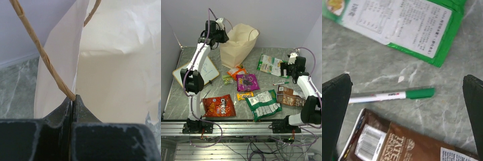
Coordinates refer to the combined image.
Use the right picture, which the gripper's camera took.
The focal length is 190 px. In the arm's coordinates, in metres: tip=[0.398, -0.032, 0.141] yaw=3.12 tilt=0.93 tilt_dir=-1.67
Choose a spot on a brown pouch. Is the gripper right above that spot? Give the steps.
Brown pouch: pixel (410, 153)
Spot straight below the gripper: (402, 70)
Offset right in the image ≈ 0.010 m
Offset up in the image ≈ -0.107 m
Image right, in the arm's axes = (cos(yaw), sin(yaw)) = (cos(3.12), sin(3.12)) = (-1.000, 0.022)
Image up, in the arm's axes = (-sin(yaw), cos(yaw)) = (-0.022, -1.000)
Move = offset right × image right + offset up × image up = 0.010 × (-1.000, 0.022) + (-0.107) × (-0.022, -1.000) = (-0.008, 0.107) m
Goal = tip + move = (0.398, -0.032) + (-0.008, 0.107) = (0.390, 0.075) m
Length of the move = √((-0.008)² + 0.107²) = 0.107 m
Lined up (within 0.02 m)? 0.107 ≥ 0.02, so no
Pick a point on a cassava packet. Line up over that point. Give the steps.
Cassava packet: pixel (400, 2)
Spot straight below the gripper: (402, 70)
Offset right in the image ≈ -0.004 m
Offset up in the image ≈ 0.097 m
Image right, in the arm's axes = (cos(yaw), sin(yaw)) = (cos(3.12), sin(3.12)) = (-1.000, 0.022)
Image up, in the arm's axes = (-sin(yaw), cos(yaw)) = (-0.022, -1.000)
Move = offset right × image right + offset up × image up = -0.004 × (-1.000, 0.022) + 0.097 × (-0.022, -1.000) = (0.002, -0.097) m
Goal = tip + move = (0.398, -0.032) + (0.002, -0.097) = (0.400, -0.129) m
Length of the move = √(0.002² + (-0.097)²) = 0.097 m
Lined up to begin with (within 0.02 m)? 0.097 ≥ 0.02, so no
